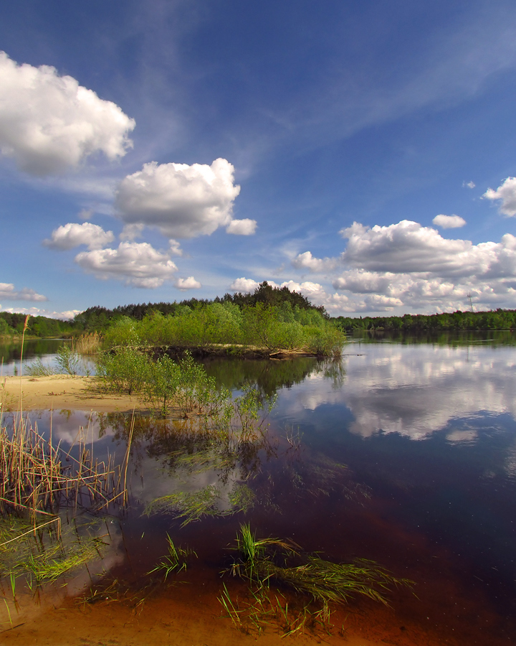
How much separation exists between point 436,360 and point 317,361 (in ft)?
37.2

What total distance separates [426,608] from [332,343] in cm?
3517

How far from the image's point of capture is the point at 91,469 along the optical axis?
802 cm

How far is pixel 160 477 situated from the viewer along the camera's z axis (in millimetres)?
9141

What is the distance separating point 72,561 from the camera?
19.0 feet

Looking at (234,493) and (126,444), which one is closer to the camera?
(234,493)

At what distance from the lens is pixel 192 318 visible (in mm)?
46719

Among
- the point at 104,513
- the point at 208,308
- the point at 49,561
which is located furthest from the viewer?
the point at 208,308

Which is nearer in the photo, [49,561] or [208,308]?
[49,561]

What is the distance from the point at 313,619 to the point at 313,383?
1911 centimetres

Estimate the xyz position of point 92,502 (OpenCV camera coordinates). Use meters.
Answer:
(-3.65, 3.95, 7.84)

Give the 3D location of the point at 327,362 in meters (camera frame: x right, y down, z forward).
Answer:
(6.99, 3.98, 35.50)

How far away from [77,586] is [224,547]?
92.6 inches

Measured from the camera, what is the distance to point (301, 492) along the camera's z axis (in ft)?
27.5

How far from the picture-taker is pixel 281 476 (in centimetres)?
925

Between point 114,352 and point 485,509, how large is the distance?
1667 inches

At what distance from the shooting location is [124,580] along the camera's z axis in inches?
215

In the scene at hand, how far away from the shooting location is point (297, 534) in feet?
21.9

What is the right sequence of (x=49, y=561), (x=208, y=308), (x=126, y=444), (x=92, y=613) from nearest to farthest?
1. (x=92, y=613)
2. (x=49, y=561)
3. (x=126, y=444)
4. (x=208, y=308)

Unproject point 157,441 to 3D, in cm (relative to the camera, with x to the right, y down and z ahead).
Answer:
(-336, 394, 1185)

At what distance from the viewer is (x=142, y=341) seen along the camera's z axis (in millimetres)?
45062

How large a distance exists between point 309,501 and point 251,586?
9.47 ft

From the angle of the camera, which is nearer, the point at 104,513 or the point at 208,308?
the point at 104,513
